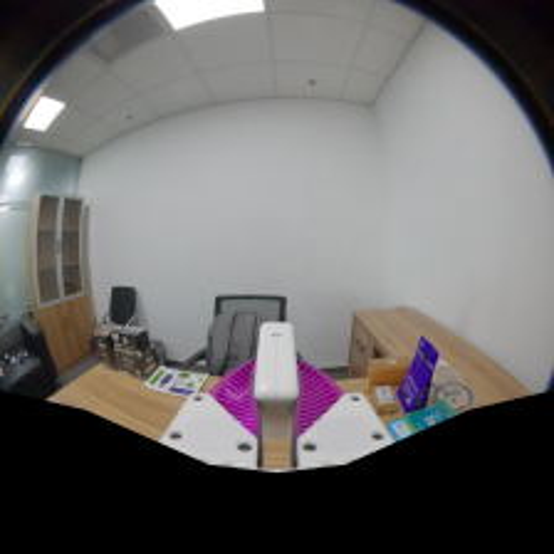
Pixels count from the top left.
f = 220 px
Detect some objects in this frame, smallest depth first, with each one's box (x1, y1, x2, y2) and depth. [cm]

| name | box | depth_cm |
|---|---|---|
| teal packet | [388, 398, 458, 440] | 33.3 |
| purple box | [396, 336, 438, 413] | 40.5 |
| small brown cardboard box | [366, 356, 413, 386] | 52.9 |
| stacked cardboard box | [92, 324, 119, 369] | 54.3 |
| gray backpack | [205, 312, 262, 376] | 103.9 |
| black office chair | [185, 294, 287, 373] | 120.3 |
| black office chair | [101, 287, 138, 326] | 167.1 |

